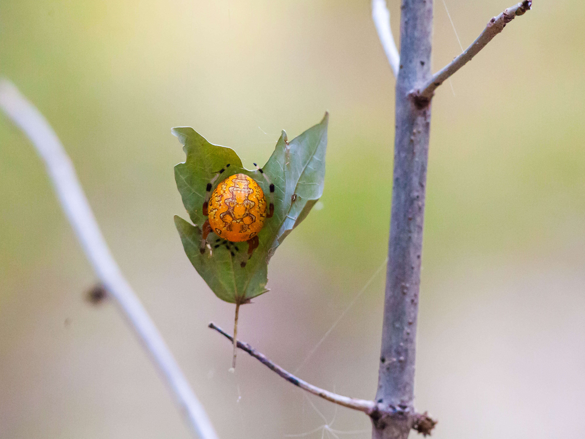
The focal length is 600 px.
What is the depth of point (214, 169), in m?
0.123
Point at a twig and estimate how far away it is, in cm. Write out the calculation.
Location: (299, 381)
Endpoints: (208, 327), (371, 412)
Size in pixels = √((371 - 208)² + (412 - 327)²) = 184 px
Real size ≈ 3.8 cm
Distance from the camera = focal length × real size / size in pixels = 600 × 3.8 / 184 = 12.4 cm
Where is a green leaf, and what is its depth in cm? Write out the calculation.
Location: (288, 212)
Endpoints: (201, 275), (327, 113)
Size in pixels = √((327 - 201)² + (275 - 113)²) = 205 px
Real size ≈ 4.2 cm
Distance from the camera = focal length × real size / size in pixels = 600 × 4.2 / 205 = 12.3 cm
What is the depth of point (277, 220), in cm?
12.1
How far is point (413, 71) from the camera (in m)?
0.132
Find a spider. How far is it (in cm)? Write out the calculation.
Location: (236, 210)
Endpoints: (226, 249), (254, 163)
Size in pixels = √((254 - 226)² + (249 - 163)²) = 90 px
Real size ≈ 1.8 cm
Distance from the camera = focal length × real size / size in pixels = 600 × 1.8 / 90 = 12.0 cm
